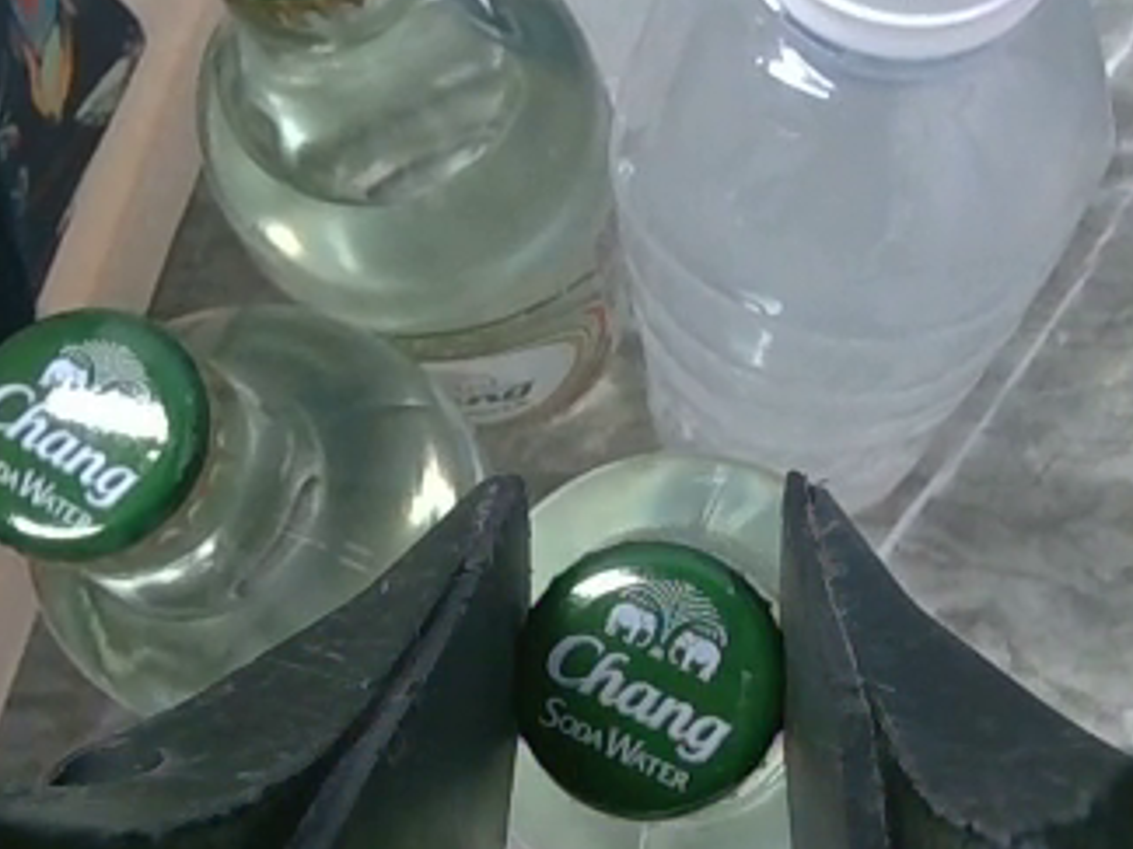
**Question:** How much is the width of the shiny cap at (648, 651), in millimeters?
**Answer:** 17 millimeters

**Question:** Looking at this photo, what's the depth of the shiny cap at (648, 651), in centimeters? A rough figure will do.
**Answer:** 11 centimeters

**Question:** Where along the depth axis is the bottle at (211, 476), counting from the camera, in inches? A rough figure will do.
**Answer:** 6 inches

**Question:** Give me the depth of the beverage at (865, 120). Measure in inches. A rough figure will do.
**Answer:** 6 inches

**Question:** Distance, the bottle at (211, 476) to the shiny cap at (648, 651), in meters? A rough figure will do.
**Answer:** 0.06 meters

